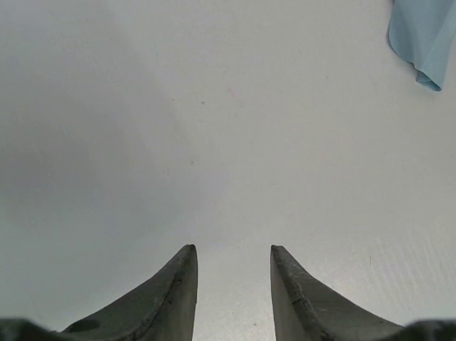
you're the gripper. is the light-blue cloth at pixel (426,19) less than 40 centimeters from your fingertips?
Yes
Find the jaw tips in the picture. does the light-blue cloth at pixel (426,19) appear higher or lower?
Higher
